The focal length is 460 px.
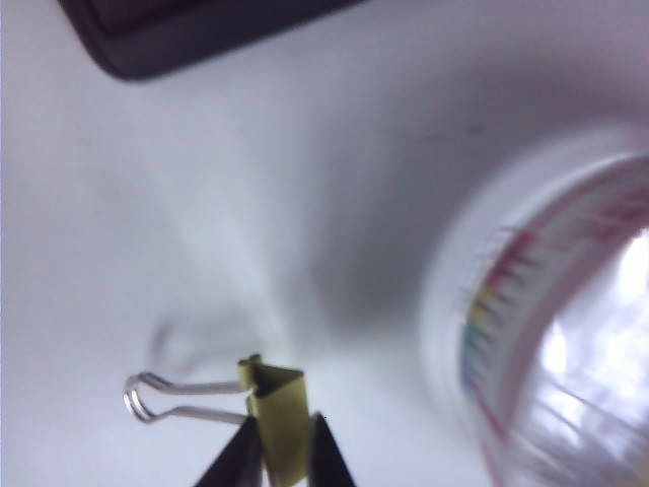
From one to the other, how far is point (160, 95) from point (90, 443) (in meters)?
0.095

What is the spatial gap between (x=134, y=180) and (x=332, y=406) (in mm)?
77

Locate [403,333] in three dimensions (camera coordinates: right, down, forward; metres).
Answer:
(0.018, 0.023, 0.120)

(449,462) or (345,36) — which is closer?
(345,36)

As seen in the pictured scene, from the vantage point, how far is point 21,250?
0.377 ft

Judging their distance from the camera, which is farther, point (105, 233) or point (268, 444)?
point (105, 233)

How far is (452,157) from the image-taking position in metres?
0.110

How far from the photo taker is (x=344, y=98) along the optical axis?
108 mm

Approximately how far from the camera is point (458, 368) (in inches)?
4.77

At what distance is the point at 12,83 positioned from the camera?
0.107 metres

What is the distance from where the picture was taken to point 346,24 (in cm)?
10.5

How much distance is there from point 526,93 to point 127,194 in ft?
0.321

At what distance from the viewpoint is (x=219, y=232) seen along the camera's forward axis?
0.114 metres

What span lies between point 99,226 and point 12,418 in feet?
0.199

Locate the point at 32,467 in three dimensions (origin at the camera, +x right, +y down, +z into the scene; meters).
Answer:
(-0.084, 0.062, 0.128)

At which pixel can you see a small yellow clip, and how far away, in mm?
(276,416), 90 mm

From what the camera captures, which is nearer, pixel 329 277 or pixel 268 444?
pixel 268 444

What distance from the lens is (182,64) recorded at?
0.097 m
